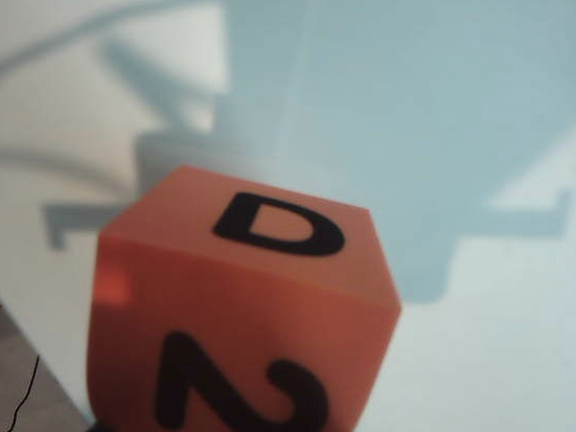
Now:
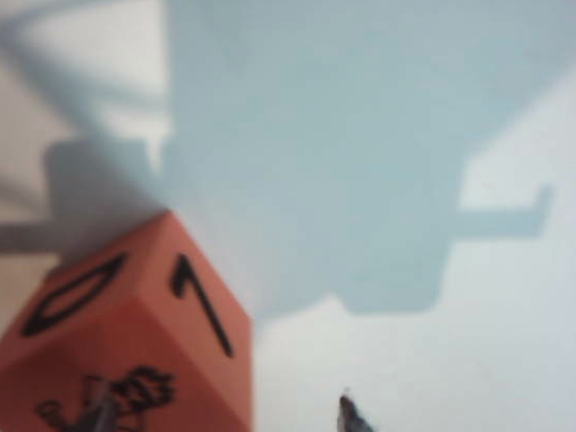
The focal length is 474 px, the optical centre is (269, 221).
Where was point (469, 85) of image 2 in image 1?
[564, 74]
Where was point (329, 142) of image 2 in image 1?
[430, 121]
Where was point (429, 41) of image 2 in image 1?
[529, 33]
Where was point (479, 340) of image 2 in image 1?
[553, 320]
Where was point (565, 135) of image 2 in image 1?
out of view
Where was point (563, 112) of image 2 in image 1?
out of view
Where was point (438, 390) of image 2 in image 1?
[509, 368]
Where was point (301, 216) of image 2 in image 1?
[397, 187]
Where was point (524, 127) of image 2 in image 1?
out of view
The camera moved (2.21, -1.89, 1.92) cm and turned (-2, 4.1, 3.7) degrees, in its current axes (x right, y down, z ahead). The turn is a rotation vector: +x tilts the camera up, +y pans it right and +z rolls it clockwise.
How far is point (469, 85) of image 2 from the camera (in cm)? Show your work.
In image 1: (564, 74)
Lens distortion: small
With the camera's turn undone = (564, 74) rotated by (2, -4.1, -3.7) degrees = (512, 45)
Disparity in x = 512 − 469 = 43 px
Pixels from centre = 512 − 269 = 243 px
Depth = (focal length × move right − pixels from centre × move ahead) ÷ disparity = (474 × 2.21 − 243 × 1.92) ÷ 43 = (1047.54 − 466.56) ÷ 43 = 580.98 ÷ 43 = 13.5 cm
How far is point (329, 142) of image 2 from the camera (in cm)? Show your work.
In image 1: (430, 121)
Lens distortion: small
With the camera's turn undone = (430, 121) rotated by (2, -4.1, -3.7) degrees = (387, 97)
Disparity in x = 387 − 329 = 58 px
Pixels from centre = 387 − 269 = 118 px
Depth = (focal length × move right − pixels from centre × move ahead) ÷ disparity = (474 × 2.21 − 118 × 1.92) ÷ 58 = (1047.54 − 226.56) ÷ 58 = 820.98 ÷ 58 = 14.2 cm
